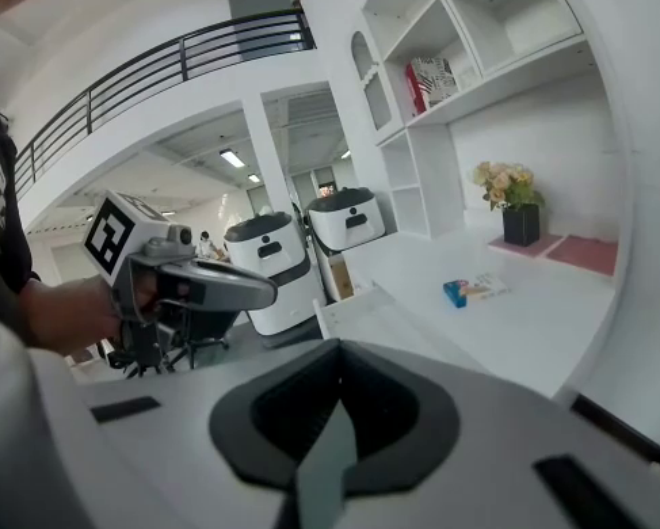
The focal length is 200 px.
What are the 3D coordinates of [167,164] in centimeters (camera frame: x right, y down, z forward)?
(-269.6, -154.6, 263.6)

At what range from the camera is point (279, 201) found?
2070mm

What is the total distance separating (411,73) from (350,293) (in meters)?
1.249

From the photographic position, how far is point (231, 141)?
9.819ft

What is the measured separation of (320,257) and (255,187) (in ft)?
10.713

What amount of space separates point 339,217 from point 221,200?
142.34 inches

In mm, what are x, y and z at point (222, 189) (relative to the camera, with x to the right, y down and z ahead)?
(-2295, -1548, 3916)

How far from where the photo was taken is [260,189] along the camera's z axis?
4.140 meters

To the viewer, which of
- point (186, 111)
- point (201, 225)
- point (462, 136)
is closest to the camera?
point (462, 136)

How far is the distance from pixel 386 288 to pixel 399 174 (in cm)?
75.3

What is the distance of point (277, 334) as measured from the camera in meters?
1.553

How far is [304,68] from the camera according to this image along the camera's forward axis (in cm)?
168.9

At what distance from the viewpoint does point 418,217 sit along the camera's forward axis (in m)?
1.134

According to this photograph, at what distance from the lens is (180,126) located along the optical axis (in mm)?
1726

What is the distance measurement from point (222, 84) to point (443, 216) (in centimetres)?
249.4

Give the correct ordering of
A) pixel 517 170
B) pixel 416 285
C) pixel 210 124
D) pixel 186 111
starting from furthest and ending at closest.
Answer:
pixel 210 124, pixel 186 111, pixel 416 285, pixel 517 170

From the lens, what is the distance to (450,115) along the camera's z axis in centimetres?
62.9

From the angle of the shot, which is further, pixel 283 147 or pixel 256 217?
pixel 283 147

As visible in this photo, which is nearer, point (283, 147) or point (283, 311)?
point (283, 311)

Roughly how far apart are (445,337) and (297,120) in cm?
357.3

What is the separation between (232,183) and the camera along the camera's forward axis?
3.936 m

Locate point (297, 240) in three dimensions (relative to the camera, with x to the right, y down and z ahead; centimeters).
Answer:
(-25.1, -17.9, 154.7)

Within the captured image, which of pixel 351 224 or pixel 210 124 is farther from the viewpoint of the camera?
pixel 210 124
